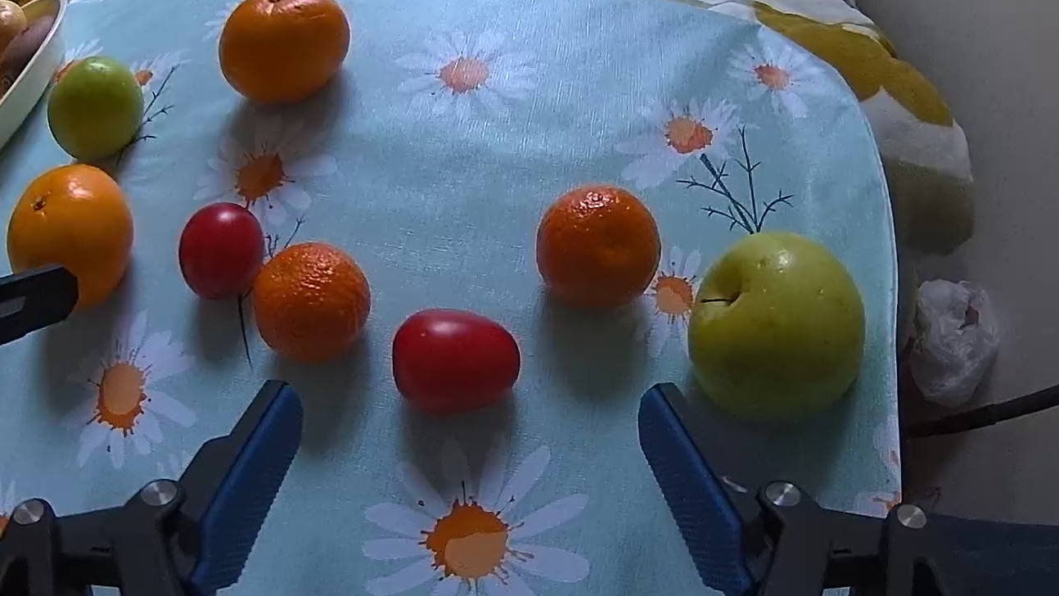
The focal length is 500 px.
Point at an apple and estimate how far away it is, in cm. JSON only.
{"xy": [777, 325], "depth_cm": 10.5}
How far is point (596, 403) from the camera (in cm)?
14.3
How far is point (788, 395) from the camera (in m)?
0.107
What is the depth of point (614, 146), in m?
0.187
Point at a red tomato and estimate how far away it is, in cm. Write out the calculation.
Position in the image: (454, 362)
Endpoints: (392, 361), (520, 361)
Size in pixels = 520 - 392 = 128 px
Real size ≈ 3.5 cm
Depth = focal length * real size / size in pixels = 500 * 3.5 / 128 = 13.7 cm
